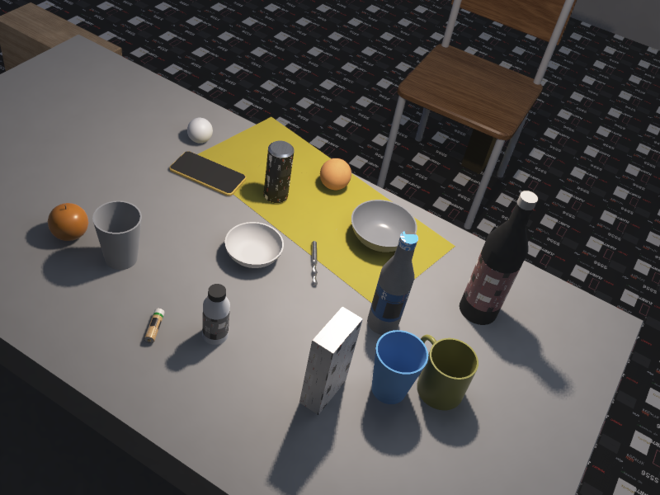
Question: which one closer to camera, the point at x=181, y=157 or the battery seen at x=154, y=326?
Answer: The battery seen at x=154, y=326 is closer to the camera.

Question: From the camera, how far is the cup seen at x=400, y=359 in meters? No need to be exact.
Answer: I'd say 1.3 m.

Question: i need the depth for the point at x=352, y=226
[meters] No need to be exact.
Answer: Around 1.5 m.

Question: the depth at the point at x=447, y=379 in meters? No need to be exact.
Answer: Depth: 1.2 m.

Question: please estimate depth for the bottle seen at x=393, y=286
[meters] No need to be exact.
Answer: That's 1.3 m.

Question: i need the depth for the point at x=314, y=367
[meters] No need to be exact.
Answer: Close to 1.2 m.

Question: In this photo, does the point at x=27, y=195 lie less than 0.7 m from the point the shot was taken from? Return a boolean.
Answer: false

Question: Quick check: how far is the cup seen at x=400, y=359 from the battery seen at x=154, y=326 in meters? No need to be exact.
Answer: Looks like 0.4 m.

